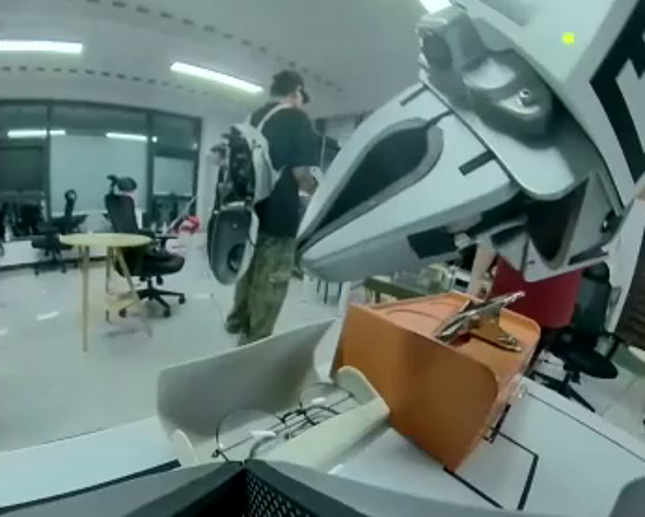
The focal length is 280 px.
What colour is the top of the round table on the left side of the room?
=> The round table's top is pale yellow.
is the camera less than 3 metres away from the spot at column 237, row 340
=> Yep
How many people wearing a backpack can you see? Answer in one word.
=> One
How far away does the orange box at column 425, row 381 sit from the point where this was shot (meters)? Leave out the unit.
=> 0.2
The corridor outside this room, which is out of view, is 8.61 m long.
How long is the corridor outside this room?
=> It's 8.61 m long.
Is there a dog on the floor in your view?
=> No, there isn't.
